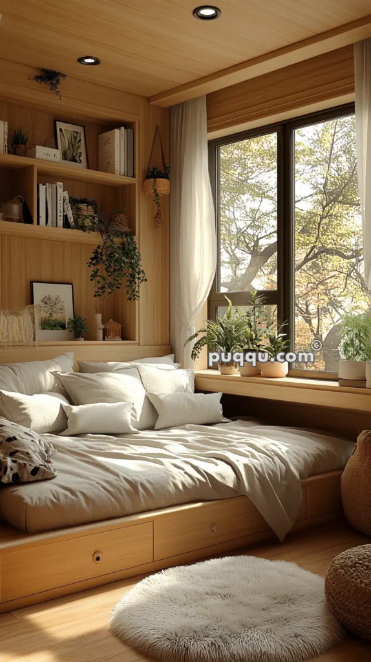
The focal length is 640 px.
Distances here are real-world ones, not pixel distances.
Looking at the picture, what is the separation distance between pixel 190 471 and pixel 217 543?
38cm

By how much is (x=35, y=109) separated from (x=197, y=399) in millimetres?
2250

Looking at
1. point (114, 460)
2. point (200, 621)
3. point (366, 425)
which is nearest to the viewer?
point (200, 621)

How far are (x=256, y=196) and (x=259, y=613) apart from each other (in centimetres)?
298

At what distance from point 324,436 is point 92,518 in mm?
1653

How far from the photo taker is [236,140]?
15.5ft

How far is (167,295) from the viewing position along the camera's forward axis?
493cm

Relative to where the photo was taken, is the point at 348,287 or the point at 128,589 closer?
the point at 128,589

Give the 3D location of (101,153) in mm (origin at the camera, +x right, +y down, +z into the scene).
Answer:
(-618, -1299, 4719)

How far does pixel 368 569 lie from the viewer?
2.33 meters

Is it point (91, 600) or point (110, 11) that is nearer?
point (91, 600)

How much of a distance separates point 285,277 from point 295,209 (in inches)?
18.3

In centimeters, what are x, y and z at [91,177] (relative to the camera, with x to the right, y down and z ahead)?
(-66, -107, 451)

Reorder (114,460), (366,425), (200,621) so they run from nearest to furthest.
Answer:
1. (200,621)
2. (114,460)
3. (366,425)

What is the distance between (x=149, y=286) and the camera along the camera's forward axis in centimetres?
480

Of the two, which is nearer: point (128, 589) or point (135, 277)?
point (128, 589)

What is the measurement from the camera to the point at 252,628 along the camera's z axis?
7.40 ft

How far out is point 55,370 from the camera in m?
3.98

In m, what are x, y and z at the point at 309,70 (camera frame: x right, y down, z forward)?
(0.77, -1.62, 4.02)

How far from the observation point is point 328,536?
3.35 meters

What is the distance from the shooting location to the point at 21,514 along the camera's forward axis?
253 cm

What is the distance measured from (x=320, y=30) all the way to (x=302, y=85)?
473mm

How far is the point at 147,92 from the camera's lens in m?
4.64
